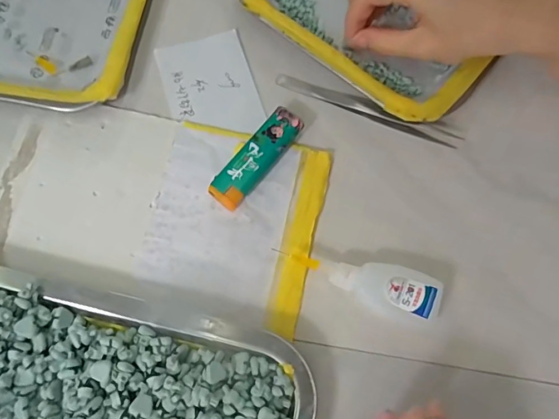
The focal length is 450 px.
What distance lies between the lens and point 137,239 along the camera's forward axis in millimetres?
285

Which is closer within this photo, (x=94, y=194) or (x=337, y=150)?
(x=94, y=194)

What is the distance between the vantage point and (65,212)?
0.286m

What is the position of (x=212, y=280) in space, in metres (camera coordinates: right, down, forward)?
(-0.044, 0.046, 0.281)

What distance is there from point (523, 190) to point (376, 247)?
11.3cm

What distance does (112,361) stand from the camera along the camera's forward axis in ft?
0.774

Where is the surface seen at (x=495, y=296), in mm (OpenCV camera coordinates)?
(139, 57, 299)

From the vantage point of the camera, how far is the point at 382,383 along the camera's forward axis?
274 millimetres

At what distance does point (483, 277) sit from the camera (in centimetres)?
30.2

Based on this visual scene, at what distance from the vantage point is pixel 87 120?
0.311 meters

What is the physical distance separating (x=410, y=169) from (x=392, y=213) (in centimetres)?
3.7

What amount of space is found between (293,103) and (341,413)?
0.213 m

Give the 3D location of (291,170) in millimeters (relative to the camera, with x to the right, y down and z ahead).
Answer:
(8, -26, 311)

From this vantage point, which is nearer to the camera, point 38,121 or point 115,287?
point 115,287

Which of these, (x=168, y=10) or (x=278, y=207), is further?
(x=168, y=10)

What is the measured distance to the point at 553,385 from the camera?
0.284 metres

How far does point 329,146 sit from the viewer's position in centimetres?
32.3

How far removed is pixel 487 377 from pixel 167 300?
205 mm

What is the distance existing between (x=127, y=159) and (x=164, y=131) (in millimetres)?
33

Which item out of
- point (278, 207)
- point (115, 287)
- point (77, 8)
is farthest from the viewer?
point (77, 8)

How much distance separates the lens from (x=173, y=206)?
0.962 feet

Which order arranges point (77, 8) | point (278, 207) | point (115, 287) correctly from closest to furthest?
point (115, 287) → point (278, 207) → point (77, 8)
